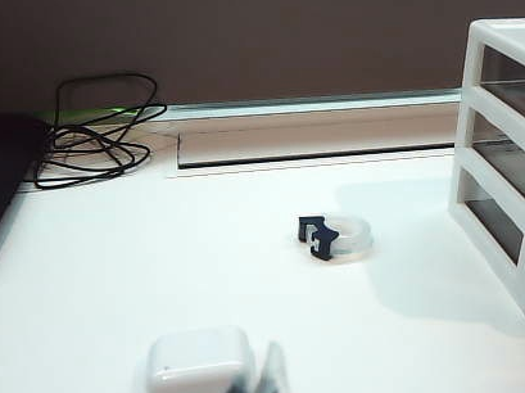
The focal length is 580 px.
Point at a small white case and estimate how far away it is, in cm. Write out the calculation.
Position in the image: (197, 364)
Endpoints: (145, 374), (253, 362)
Span in pixels = √((253 − 145)² + (374 − 362)²) = 109 px
True span ≈ 5.5 cm
Depth = focal length × true span ÷ span in pixels = 580 × 5.5 ÷ 109 = 29.3 cm
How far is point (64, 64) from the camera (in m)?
0.628
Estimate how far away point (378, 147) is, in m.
0.601
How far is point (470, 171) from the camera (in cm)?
43.4
